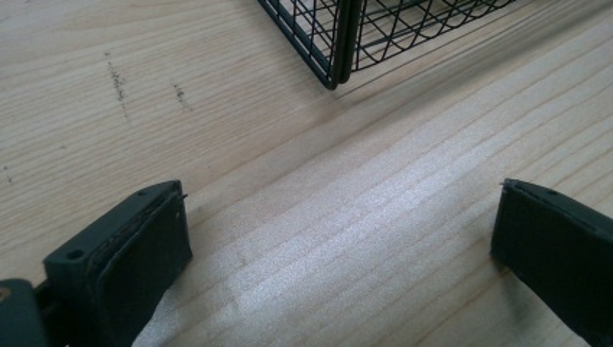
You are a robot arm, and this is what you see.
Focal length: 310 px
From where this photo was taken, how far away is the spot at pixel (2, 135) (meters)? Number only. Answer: 0.12
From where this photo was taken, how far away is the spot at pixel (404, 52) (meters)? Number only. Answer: 0.14
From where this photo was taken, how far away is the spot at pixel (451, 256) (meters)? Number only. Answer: 0.10
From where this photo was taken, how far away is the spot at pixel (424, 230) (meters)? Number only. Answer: 0.10
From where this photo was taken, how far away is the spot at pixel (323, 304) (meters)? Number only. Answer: 0.09
